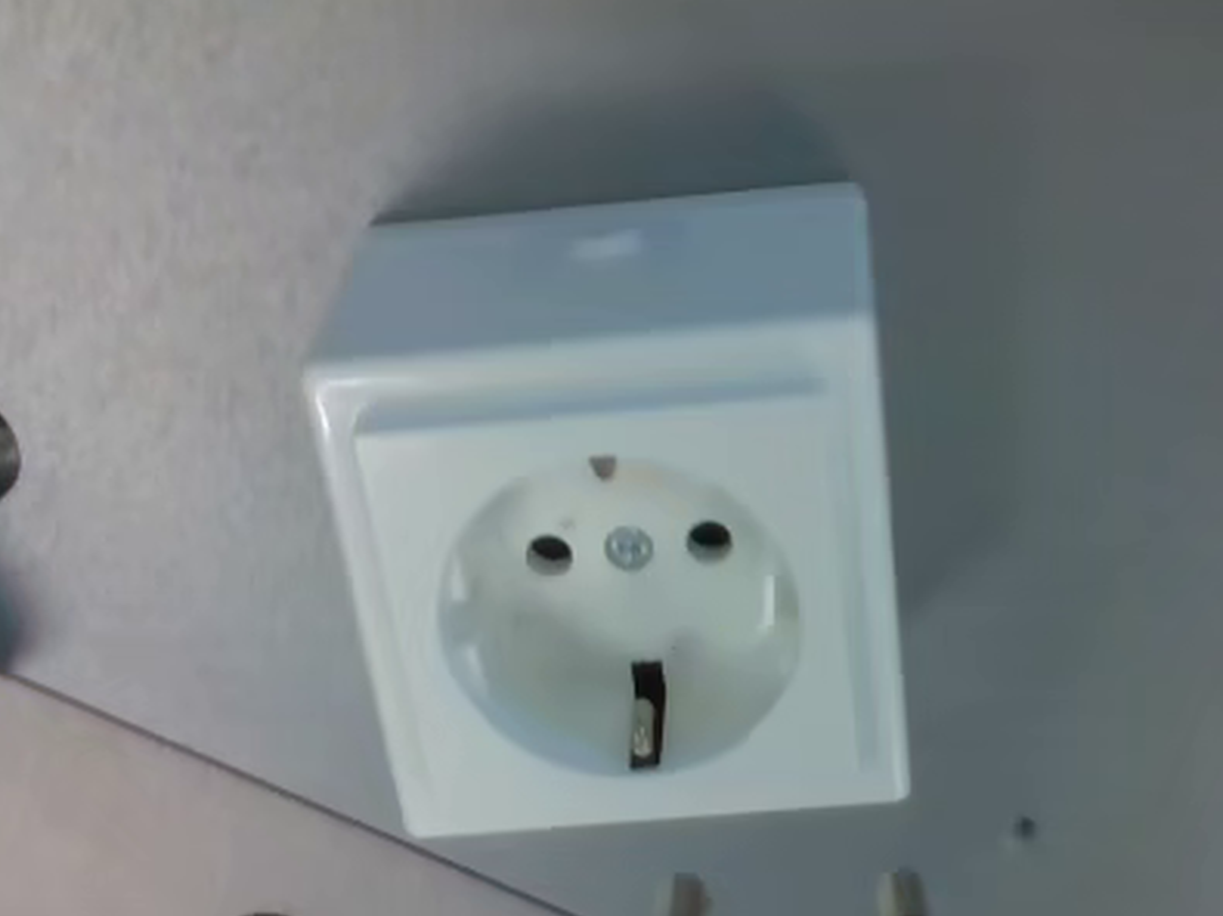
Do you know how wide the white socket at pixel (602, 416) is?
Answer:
5.9 centimeters
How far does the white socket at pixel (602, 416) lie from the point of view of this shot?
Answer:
19.7 centimeters
